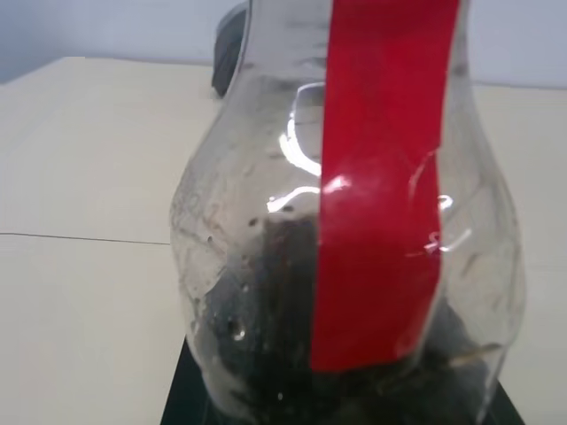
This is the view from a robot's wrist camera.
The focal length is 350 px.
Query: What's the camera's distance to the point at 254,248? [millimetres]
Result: ~126 mm
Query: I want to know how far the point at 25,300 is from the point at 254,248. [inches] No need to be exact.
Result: ~5 in
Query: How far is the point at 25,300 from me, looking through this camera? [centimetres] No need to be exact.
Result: ~18 cm
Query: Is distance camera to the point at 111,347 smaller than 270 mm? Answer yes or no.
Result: Yes
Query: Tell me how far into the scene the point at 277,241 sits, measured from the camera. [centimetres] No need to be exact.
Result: ~13 cm
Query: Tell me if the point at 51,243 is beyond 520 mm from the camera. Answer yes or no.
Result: No
